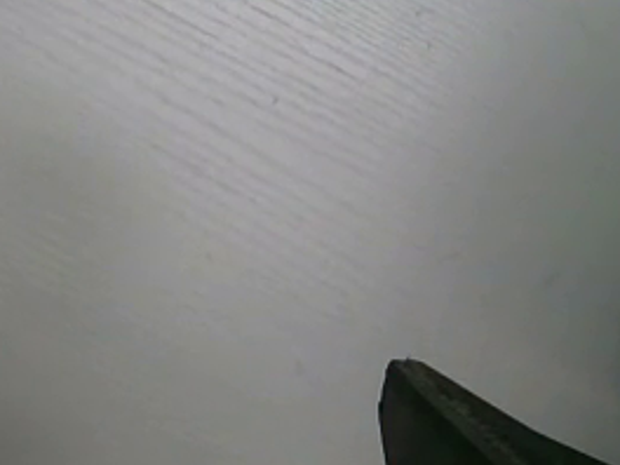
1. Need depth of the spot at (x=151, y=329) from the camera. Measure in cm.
about 31.3 centimetres
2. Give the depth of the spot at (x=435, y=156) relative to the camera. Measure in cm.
about 33.4 centimetres
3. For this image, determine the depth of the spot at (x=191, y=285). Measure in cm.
about 31.5 centimetres
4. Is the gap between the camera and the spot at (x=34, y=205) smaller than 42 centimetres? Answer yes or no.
yes
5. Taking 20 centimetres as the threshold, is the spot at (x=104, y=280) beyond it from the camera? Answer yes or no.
yes
